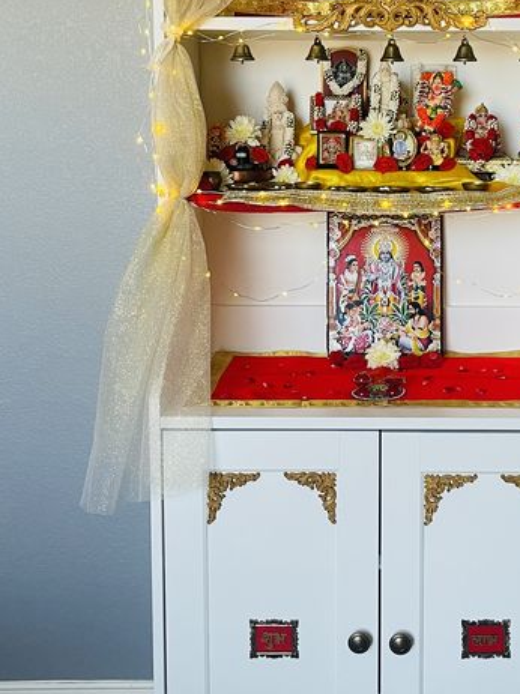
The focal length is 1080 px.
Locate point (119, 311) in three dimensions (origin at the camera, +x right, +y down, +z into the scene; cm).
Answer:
(-26, -7, 210)

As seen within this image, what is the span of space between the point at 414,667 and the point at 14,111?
1494 mm

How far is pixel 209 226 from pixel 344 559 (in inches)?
32.2

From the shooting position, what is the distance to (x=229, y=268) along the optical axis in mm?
2492

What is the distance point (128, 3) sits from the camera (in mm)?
2443

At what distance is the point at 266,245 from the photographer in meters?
2.48

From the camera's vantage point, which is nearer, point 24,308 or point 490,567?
point 490,567

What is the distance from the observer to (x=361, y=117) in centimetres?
234

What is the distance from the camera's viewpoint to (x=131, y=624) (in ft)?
9.07

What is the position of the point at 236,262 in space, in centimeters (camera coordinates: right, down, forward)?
(-5, -20, 249)

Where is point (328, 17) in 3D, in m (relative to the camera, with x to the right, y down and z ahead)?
(0.13, -0.65, 2.07)

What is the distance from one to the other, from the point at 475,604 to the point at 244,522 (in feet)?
1.53

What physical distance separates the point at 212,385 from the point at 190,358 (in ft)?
0.50

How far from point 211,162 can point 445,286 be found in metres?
0.60

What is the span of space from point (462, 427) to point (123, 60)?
1154mm

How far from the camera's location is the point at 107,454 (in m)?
2.14

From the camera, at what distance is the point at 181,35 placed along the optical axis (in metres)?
2.04

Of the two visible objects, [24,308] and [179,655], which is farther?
[24,308]

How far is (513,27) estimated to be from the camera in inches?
80.9

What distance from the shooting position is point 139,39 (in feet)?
8.04

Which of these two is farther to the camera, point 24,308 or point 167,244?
point 24,308
